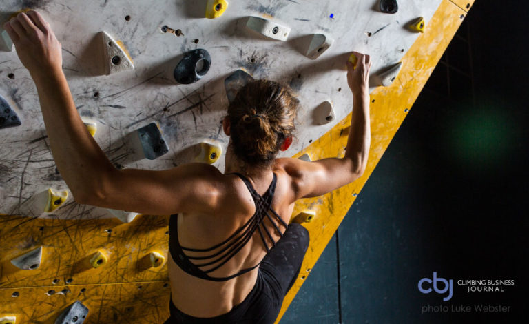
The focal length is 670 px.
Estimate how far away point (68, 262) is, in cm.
192.0
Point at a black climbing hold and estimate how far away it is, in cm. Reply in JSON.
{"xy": [152, 141], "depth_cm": 187.8}
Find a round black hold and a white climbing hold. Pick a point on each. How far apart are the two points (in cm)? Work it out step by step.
Round black hold: at (193, 66), depth ~ 182.7 cm
White climbing hold: at (268, 28), depth ~ 189.2 cm
Difference across the image ~ 23.7 cm
Depth difference = 189.2 - 182.7 = 6.5 cm
Distance = sqrt(difference across the image**2 + depth difference**2) = sqrt(23.7**2 + 6.5**2) = 24.6 cm
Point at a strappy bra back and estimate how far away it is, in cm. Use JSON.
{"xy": [231, 240], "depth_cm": 179.8}
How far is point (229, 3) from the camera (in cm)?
180.9
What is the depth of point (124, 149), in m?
1.86
